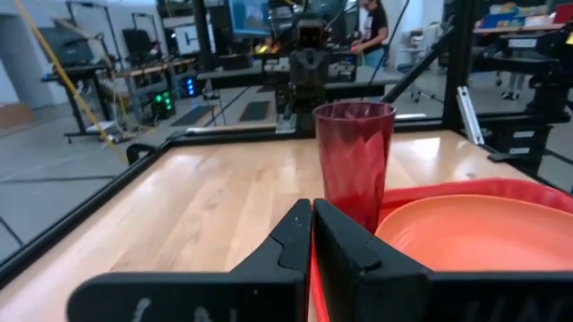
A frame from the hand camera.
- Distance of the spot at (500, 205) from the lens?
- Around 0.350 m.
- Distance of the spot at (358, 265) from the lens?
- Around 0.062 m.
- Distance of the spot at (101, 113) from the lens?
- Around 4.797 m.
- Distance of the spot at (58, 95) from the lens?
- Around 5.536 m.
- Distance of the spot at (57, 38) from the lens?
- Around 4.084 m.
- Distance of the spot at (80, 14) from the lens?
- Around 4.397 m.
